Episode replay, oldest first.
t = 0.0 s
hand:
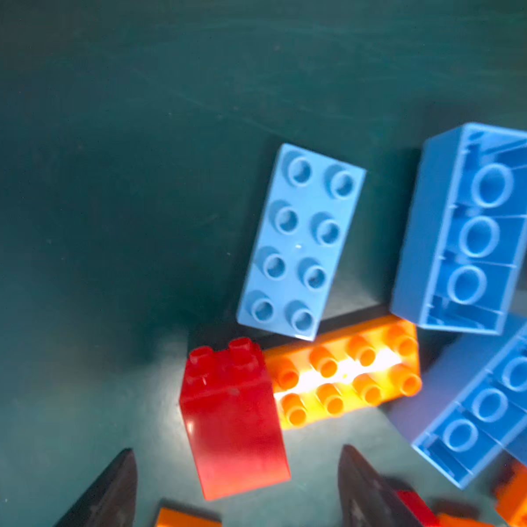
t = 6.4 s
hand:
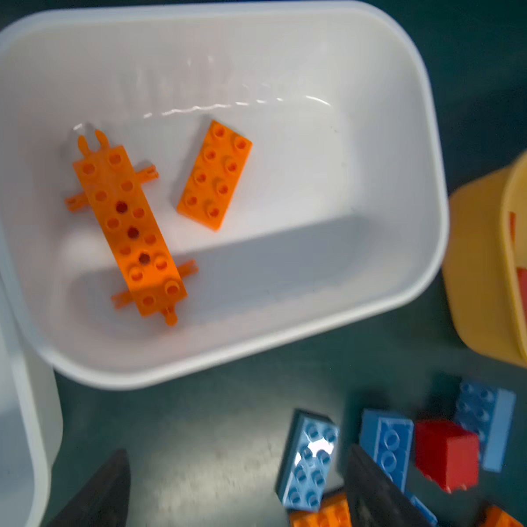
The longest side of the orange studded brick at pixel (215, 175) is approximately 6.3 cm.
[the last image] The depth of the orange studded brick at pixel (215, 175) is 19.7 cm.
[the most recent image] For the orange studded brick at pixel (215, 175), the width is 3.1 cm.
